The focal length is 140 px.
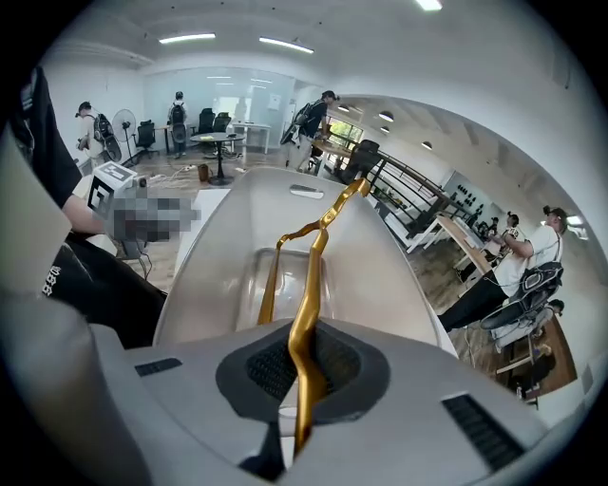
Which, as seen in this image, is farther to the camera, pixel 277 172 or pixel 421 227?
pixel 421 227

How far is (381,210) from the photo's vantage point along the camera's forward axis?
7.764ft

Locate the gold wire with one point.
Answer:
(310,286)

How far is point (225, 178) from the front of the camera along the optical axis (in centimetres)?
229.9

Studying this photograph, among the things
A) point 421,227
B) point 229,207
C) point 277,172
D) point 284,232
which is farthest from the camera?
point 421,227

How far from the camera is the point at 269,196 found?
1.004 ft

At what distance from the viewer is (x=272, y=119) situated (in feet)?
13.579

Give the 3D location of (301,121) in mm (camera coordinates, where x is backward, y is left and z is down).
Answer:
(-2096, 65, -2182)

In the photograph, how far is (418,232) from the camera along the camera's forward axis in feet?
6.966

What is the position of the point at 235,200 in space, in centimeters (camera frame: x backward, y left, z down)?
(-20.5, 10.9, -6.8)

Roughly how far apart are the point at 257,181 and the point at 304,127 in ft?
9.082

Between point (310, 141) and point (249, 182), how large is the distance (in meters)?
2.860

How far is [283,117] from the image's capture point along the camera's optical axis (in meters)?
4.234

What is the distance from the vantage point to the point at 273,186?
293 mm

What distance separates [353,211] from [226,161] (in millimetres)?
3681

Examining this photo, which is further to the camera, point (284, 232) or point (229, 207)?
point (284, 232)

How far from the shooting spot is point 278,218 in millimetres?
352

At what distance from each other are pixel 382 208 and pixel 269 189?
2.581 meters
